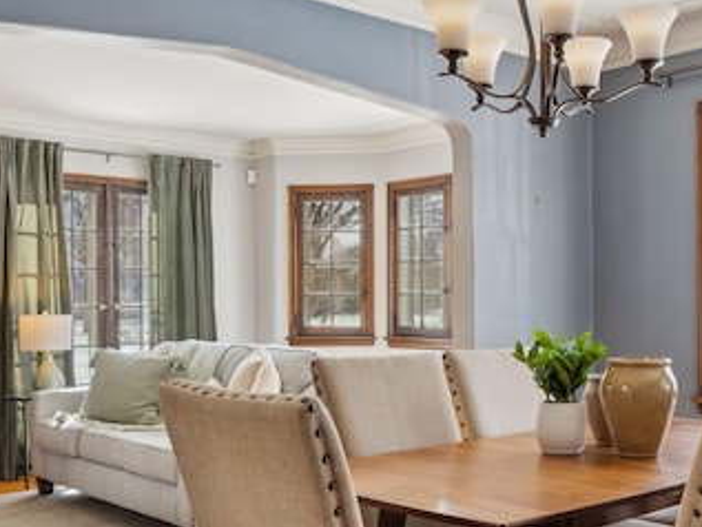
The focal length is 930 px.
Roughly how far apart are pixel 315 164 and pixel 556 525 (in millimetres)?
5955

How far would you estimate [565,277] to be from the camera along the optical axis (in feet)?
15.7

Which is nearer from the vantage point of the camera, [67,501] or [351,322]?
[67,501]

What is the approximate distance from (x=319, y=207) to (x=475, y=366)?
15.6ft

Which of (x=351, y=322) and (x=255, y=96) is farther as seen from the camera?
(x=351, y=322)

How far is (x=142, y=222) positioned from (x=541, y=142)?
12.5 feet

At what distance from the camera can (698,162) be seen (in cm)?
437

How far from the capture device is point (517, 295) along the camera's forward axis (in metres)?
4.58

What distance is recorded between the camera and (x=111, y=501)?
521 cm

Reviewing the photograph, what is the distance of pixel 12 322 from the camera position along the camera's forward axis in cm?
672

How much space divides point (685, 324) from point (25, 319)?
4231mm

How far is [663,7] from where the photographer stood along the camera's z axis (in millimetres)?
2519

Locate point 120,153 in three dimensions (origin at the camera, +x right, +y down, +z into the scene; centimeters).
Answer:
(-172, -82, 741)

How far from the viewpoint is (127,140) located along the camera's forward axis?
7410 millimetres

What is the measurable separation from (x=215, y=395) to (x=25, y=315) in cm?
533

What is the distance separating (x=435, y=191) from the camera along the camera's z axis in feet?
23.2

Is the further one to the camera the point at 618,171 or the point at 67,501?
the point at 67,501

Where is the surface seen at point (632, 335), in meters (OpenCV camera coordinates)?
(1.46, 0.37, 4.66)

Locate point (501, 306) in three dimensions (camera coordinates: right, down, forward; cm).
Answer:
(75, 21, 452)

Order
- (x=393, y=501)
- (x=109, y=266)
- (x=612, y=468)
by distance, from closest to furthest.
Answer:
1. (x=393, y=501)
2. (x=612, y=468)
3. (x=109, y=266)

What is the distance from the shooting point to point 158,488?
15.6 ft

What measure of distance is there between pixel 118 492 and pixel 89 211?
9.26ft

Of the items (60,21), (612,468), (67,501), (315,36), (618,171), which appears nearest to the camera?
(612,468)
